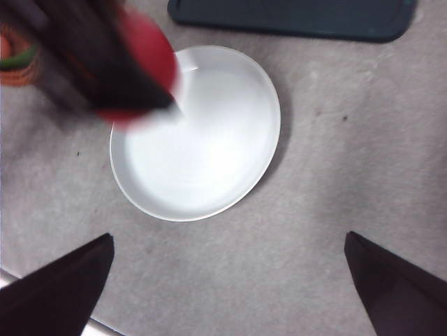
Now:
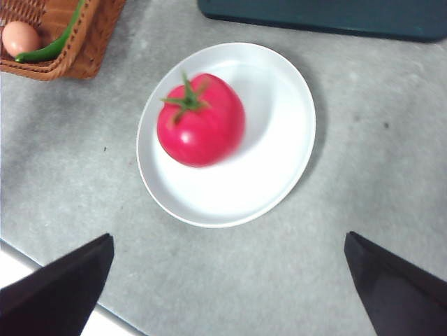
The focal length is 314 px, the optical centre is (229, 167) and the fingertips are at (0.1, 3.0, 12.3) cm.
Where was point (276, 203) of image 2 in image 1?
[245, 194]
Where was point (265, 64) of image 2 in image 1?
[233, 66]
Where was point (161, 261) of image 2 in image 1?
[136, 260]
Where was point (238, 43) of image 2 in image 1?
[207, 47]
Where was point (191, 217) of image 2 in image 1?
[164, 213]
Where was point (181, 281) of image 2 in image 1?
[157, 278]
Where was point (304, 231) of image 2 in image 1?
[274, 220]
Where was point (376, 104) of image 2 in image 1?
[335, 99]
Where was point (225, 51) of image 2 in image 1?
[196, 55]
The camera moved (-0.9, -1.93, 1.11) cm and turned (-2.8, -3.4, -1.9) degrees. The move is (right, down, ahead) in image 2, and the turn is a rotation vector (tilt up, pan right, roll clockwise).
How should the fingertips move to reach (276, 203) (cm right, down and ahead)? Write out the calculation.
Match in image 1: (245, 194)
Lens distortion: small
Without the rotation = (245, 194) rotated by (2.8, 3.4, 1.9) degrees = (263, 180)
Disparity in y = 180 - 203 = -23 px
Pixels from centre = 180 - 167 = 13 px
Depth = (focal length * move down - pixels from centre * move ahead) / disparity = (314 * (-1.93) - 13 * 1.11) / (-23) = (-606.02 - 14.43) / (-23) = -620.45 / (-23) = 27.0 cm
Right of the camera = (x - centre x) * depth / focal length = (276 - 229) * 27.0 / 314 = 4.0 cm
Down from the camera = (y - centre y) * depth / focal length = (203 - 167) * 27.0 / 314 = 3.1 cm
Offset = (right, down, depth) - fingertips = (4.0, 3.1, 27.0) - (0.1, 3.0, 12.3) = (3.9, 0.1, 14.7) cm
If I closed now, would that point be between the fingertips? no
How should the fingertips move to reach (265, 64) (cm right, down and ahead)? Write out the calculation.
Match in image 1: (233, 66)
Lens distortion: small
Without the rotation = (233, 66) rotated by (2.8, 3.4, 1.9) degrees = (256, 49)
Disparity in y = 49 - 64 = -15 px
Pixels from centre = 49 - 167 = -118 px
Depth = (focal length * move down - pixels from centre * move ahead) / disparity = (314 * (-1.93) - (-118) * 1.11) / (-15) = (-606.02 - (-130.98)) / (-15) = -475.04 / (-15) = 31.7 cm
Right of the camera = (x - centre x) * depth / focal length = (265 - 229) * 31.7 / 314 = 3.6 cm
Down from the camera = (y - centre y) * depth / focal length = (64 - 167) * 31.7 / 314 = -10.4 cm
Offset = (right, down, depth) - fingertips = (3.6, -10.4, 31.7) - (0.1, 3.0, 12.3) = (3.5, -13.4, 19.4) cm
If I closed now, would that point be between the fingertips? no
